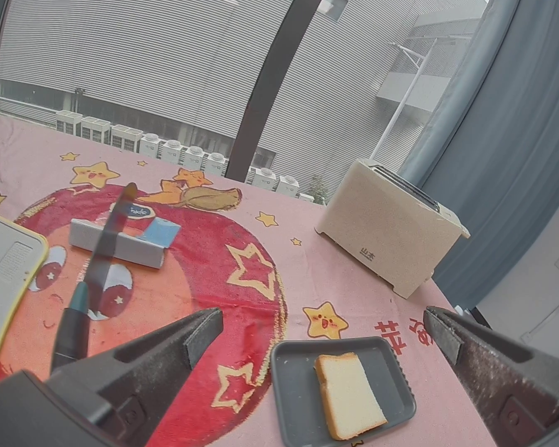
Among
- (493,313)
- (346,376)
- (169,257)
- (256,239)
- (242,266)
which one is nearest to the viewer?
(346,376)

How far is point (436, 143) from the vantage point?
1.977 feet

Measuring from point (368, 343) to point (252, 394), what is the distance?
0.148 m

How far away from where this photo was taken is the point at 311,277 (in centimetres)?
32.2

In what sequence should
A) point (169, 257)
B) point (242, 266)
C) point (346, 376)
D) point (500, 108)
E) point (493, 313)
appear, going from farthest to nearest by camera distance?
point (493, 313) > point (500, 108) > point (242, 266) > point (169, 257) > point (346, 376)

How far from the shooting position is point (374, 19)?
494 mm

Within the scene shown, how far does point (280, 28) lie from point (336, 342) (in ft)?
2.468

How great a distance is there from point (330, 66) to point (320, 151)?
299 millimetres

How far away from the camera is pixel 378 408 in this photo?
0.544 ft

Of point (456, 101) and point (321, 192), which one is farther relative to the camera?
point (321, 192)

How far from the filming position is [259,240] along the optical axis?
1.152 ft

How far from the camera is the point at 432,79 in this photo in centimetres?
59.1

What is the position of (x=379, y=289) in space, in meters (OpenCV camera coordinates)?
(0.170, 0.118, 0.351)

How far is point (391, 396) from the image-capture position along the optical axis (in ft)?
0.618

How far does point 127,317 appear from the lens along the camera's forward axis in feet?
0.595

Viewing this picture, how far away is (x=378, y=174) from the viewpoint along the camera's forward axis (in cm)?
33.6

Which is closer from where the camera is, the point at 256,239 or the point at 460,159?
the point at 256,239

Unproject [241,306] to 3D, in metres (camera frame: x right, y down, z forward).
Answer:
(-0.044, 0.093, 0.243)

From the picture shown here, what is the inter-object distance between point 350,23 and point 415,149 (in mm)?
515

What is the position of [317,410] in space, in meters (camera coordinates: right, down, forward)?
(0.028, 0.173, 0.165)

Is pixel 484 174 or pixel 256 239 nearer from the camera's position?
pixel 256 239

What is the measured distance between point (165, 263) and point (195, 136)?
59.3 cm

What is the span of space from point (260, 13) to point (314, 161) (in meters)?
0.531
